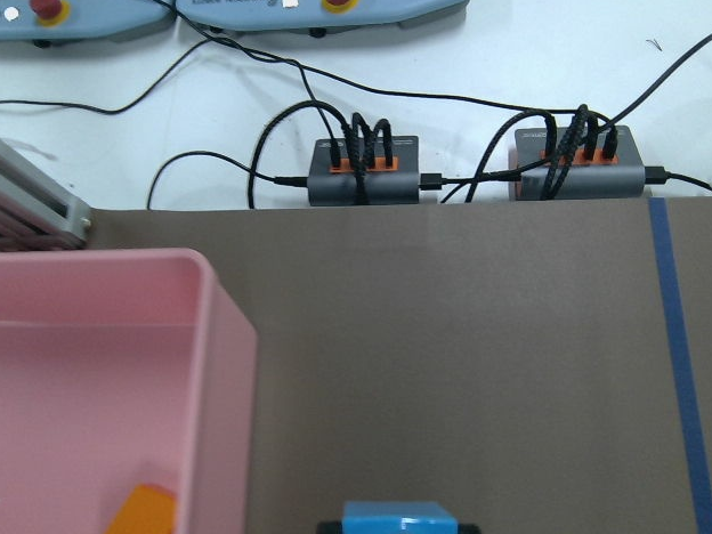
[request] depth check: pixel x=672, y=507 vs pixel x=542, y=193, which is farther
[reply] pixel x=542, y=193
[request] Which is further off, pixel x=634, y=365 or pixel x=398, y=167?
[reply] pixel x=398, y=167
[request] Distance from pixel x=672, y=507 to pixel x=542, y=193? In centimetres, please.
[reply] 21.3
